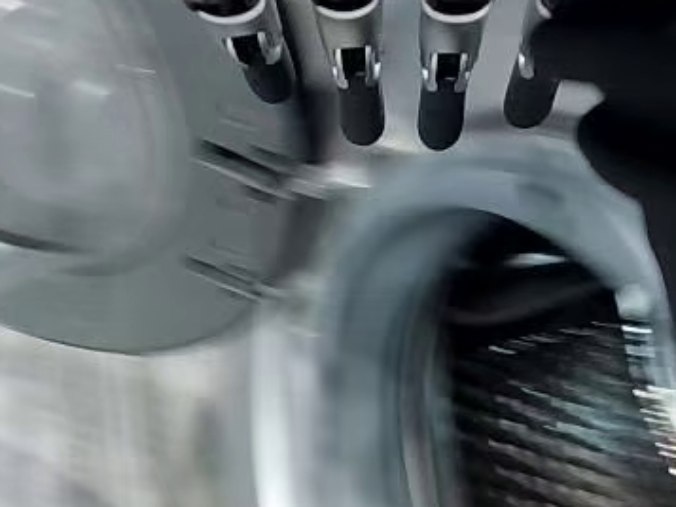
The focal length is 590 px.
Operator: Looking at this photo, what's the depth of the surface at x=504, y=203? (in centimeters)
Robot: approx. 27.1 cm
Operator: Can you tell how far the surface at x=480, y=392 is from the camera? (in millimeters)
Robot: approx. 530 mm
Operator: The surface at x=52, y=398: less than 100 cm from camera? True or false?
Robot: true
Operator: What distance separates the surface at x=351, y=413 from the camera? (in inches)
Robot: approx. 17.6 in
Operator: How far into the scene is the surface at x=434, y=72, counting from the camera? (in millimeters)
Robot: approx. 149 mm
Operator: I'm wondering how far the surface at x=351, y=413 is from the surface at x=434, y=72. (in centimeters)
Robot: approx. 34.0 cm
